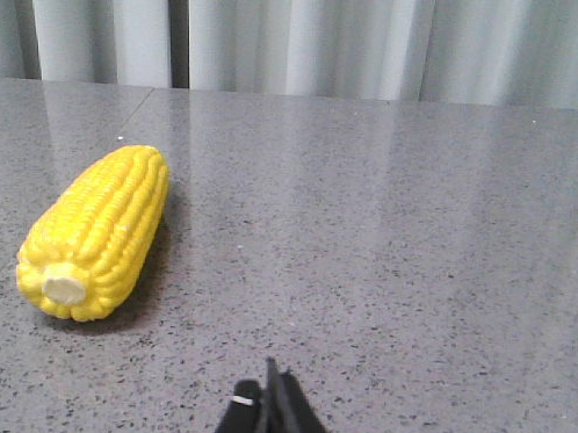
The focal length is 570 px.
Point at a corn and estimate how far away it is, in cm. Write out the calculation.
Position in the image: (82, 252)
Opposite edges: (47, 210), (148, 248)
Apparent size = sqrt((148 - 47)**2 + (248 - 210)**2) = 108 px
Real size ~ 4.8 cm
Distance from the camera = focal length * real size / apparent size = 570 * 4.8 / 108 = 25.3 cm
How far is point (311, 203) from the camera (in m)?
0.394
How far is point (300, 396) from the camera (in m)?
0.104
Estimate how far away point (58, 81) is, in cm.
68.1
